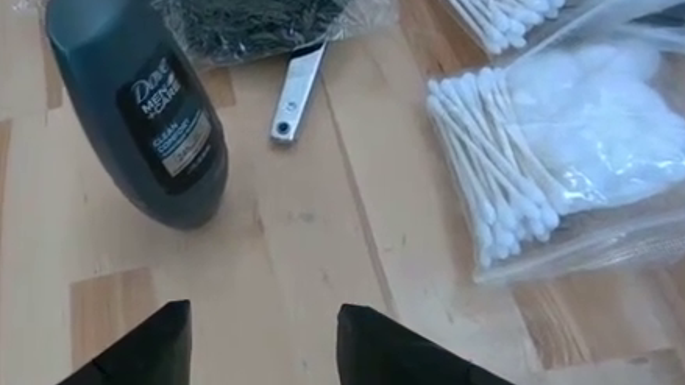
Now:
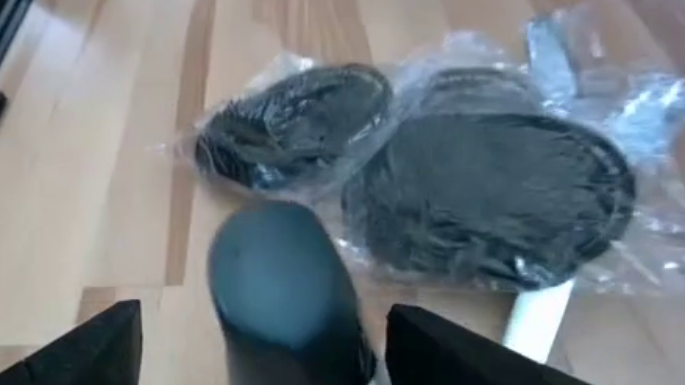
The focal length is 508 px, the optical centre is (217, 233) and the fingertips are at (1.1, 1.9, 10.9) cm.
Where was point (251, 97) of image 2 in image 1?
out of view
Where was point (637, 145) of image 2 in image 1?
out of view
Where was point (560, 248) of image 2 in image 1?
[308, 15]
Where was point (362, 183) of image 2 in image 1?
out of view
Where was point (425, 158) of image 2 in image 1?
out of view
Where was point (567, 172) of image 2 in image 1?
out of view
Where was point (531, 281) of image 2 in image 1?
[293, 43]
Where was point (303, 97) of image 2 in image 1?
out of view
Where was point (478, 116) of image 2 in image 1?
out of view
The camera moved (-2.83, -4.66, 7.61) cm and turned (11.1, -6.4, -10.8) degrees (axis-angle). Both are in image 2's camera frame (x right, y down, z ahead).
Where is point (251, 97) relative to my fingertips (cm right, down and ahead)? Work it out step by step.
In image 1: out of view, so can't triangulate
Depth by eye ≈ 25.7 cm
Right of the camera = (x - centre x) × depth / focal length = (251 - 217) × 25.7 / 508 = 1.7 cm
Down from the camera = (y - centre y) × depth / focal length = (97 - 233) × 25.7 / 508 = -6.9 cm
From the fingertips = (right, down, depth) - fingertips = (1.7, -6.9, 25.7) - (1.1, 1.9, 10.9) = (0.6, -8.8, 14.8) cm
Is that point where the fingertips would close? no
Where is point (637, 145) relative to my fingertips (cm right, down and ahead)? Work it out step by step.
In image 1: out of view, so can't triangulate
Depth by eye ≈ 19.7 cm
Right of the camera ≈ 16.5 cm
Down from the camera ≈ -3.4 cm
From the fingertips = (right, down, depth) - fingertips = (16.5, -3.4, 19.7) - (1.1, 1.9, 10.9) = (15.4, -5.3, 8.8) cm
Is that point where the fingertips would close? no
